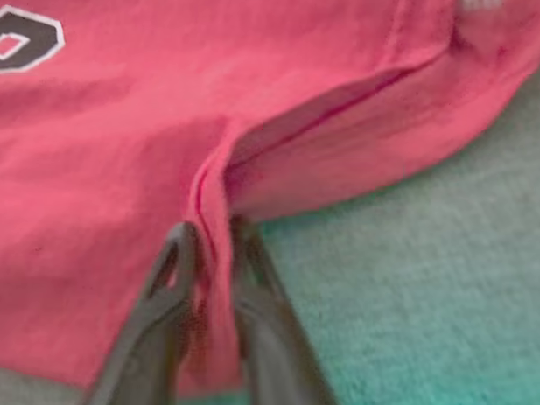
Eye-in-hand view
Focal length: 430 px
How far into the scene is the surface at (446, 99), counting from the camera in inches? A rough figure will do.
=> Looks like 5 inches.
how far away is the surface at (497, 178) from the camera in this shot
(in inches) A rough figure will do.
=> I'd estimate 4 inches.
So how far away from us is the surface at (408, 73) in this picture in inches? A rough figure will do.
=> The camera is 5 inches from the surface at (408, 73).
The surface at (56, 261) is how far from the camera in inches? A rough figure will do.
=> Depth: 4 inches.
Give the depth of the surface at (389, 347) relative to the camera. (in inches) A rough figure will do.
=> Roughly 4 inches from the viewpoint.
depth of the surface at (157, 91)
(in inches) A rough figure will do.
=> Approximately 5 inches.
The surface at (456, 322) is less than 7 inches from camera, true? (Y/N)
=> Y
